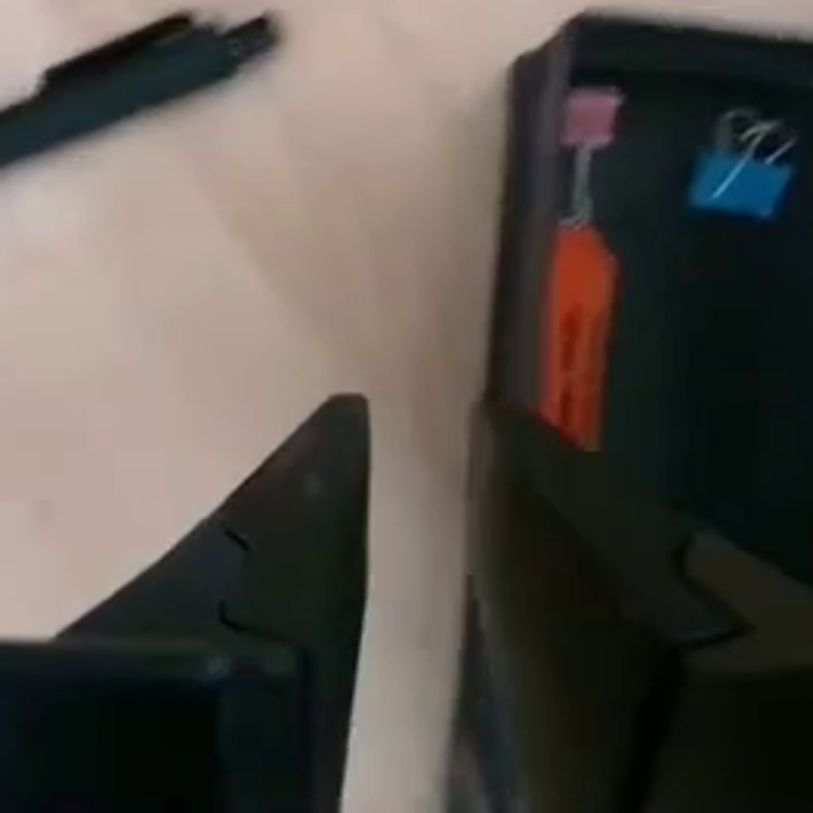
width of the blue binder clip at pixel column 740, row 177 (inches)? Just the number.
0.6

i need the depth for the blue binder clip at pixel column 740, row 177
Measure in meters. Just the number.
0.182

